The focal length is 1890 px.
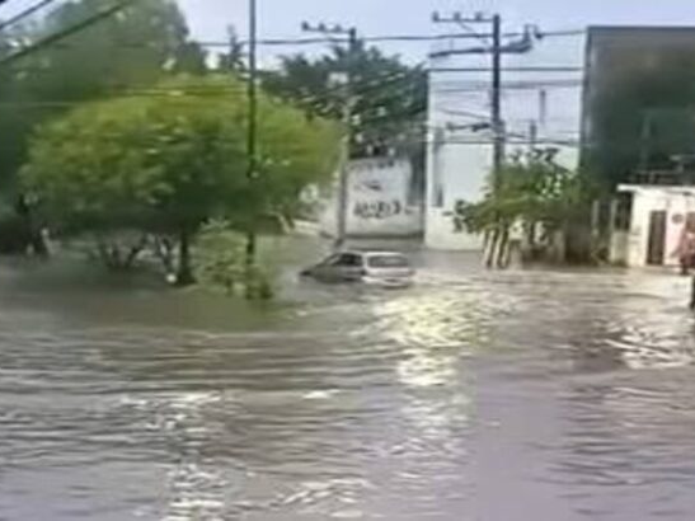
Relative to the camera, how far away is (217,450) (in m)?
14.3

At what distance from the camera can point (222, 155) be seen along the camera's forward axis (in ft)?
112

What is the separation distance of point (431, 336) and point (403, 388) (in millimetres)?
6400

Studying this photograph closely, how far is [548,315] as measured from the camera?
93.4 feet

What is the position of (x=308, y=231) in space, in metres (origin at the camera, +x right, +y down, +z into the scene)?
(-1.06, -0.77, 51.02)

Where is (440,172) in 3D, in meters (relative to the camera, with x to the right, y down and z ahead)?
(2.52, -2.40, 51.39)

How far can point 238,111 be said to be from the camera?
35.4 meters

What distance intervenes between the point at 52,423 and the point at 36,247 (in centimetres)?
3044

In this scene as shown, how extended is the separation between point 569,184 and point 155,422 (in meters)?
29.2

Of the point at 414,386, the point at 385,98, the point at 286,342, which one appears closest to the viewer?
the point at 414,386

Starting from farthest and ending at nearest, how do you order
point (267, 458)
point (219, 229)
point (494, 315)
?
point (219, 229)
point (494, 315)
point (267, 458)

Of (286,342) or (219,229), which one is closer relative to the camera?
(286,342)

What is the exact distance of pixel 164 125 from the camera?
34.3 meters

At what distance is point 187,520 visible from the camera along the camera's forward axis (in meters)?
11.4

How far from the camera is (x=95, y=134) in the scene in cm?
3552

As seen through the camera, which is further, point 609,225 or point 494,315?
point 609,225

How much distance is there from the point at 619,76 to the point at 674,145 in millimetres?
2104

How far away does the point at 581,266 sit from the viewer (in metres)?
44.1

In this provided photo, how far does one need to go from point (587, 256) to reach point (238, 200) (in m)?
12.8

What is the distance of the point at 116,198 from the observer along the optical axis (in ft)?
113

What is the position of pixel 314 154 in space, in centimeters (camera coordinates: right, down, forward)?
(-65, -209, 3724)

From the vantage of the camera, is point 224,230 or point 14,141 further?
point 14,141

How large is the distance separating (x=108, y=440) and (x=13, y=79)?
28510 millimetres
